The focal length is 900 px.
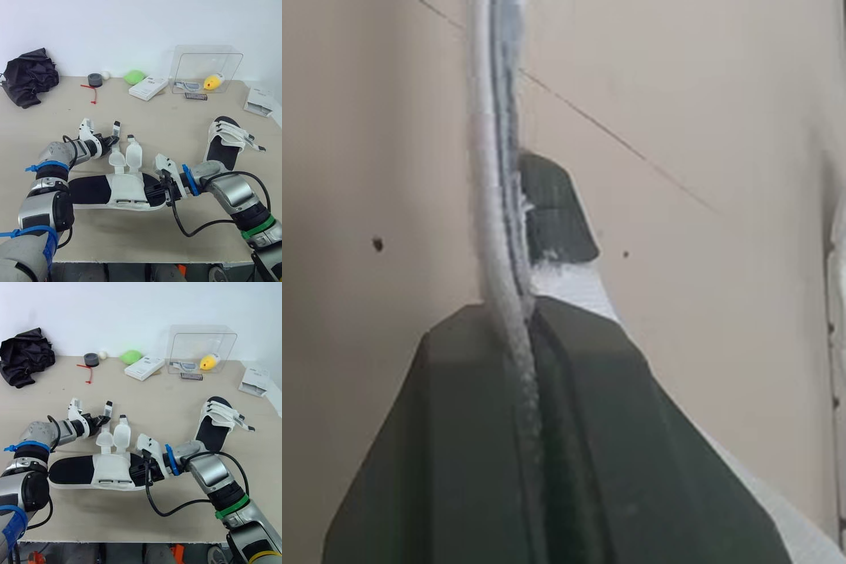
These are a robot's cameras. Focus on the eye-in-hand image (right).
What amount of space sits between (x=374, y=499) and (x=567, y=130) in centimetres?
13.3

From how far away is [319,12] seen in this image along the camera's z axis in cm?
13.0

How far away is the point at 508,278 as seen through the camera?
0.084m

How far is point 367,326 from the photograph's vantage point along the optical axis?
0.401 ft

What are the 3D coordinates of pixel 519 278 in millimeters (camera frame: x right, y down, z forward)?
(-4, 0, 84)

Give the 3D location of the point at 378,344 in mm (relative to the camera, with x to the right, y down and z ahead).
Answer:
(-26, 9, 123)

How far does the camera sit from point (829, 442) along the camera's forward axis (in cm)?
38.9

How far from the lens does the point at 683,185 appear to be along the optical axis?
0.838 ft

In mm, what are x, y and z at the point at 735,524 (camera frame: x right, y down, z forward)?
(12, 17, 66)

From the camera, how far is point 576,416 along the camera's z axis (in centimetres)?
6.9

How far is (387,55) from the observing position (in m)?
0.143

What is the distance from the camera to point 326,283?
117 mm

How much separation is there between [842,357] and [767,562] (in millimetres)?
349

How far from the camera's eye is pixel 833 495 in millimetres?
375
